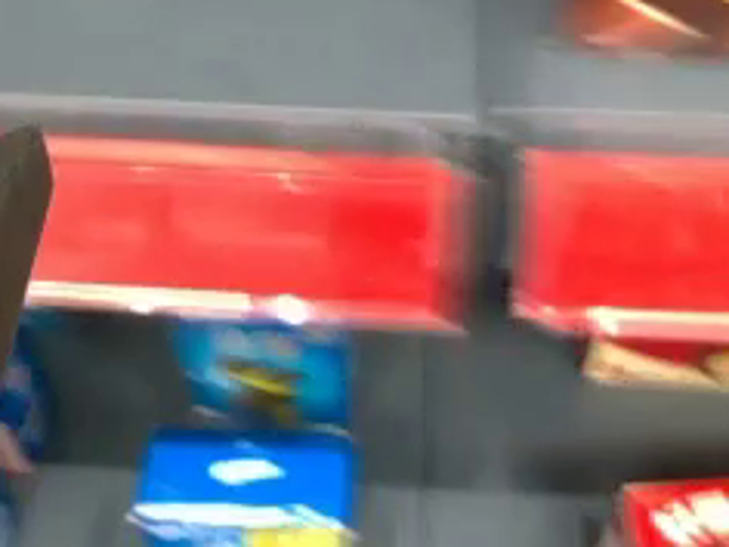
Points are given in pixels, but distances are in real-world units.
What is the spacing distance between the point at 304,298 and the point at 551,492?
1.154ft

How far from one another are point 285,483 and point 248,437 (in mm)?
27

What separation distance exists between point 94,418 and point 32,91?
375 mm

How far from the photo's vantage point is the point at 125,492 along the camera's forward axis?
0.56 m

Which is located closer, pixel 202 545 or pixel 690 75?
pixel 690 75

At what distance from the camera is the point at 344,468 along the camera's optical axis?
0.45 metres

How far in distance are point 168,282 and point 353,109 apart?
5.9 cm

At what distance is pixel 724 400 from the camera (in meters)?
0.57

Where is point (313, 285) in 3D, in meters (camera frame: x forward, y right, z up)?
(0.233, -0.012, -0.002)

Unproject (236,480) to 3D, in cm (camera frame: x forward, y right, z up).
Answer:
(44.4, -5.6, -8.8)

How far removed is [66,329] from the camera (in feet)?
2.00

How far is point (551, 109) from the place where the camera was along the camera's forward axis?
0.22 m

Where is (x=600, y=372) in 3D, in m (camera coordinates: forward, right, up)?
(0.567, 0.131, -0.054)

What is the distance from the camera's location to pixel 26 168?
0.11 metres

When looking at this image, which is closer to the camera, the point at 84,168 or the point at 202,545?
the point at 84,168

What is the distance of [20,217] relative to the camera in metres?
0.11

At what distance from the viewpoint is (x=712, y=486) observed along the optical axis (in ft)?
1.51

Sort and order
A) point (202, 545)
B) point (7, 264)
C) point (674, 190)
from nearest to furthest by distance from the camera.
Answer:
point (7, 264), point (674, 190), point (202, 545)

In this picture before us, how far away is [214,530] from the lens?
0.45 m

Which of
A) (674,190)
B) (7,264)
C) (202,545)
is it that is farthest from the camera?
(202,545)

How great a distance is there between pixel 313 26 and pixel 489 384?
0.37 metres
